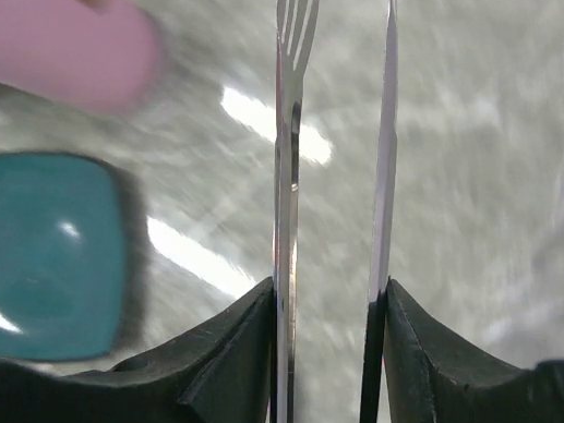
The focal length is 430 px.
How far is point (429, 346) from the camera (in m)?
0.088
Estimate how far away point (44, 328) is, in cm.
38.0
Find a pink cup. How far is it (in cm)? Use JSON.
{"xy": [57, 48], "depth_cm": 28.1}
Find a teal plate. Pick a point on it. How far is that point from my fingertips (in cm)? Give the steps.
Where the fingertips would meet: at (329, 287), depth ≈ 14.9 cm
Teal plate: at (57, 239), depth ≈ 37.6 cm
Ahead = object depth − fingertip depth = 37.6 − 14.9 = 22.7 cm
Right of the fingertips ≈ -24.9 cm
Down from the fingertips ≈ -1.4 cm
Straight-line distance = √(ahead² + right² + down²) = √(22.7² + (-24.9)² + (-1.4)²) = 33.7 cm
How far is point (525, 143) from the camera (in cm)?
33.5
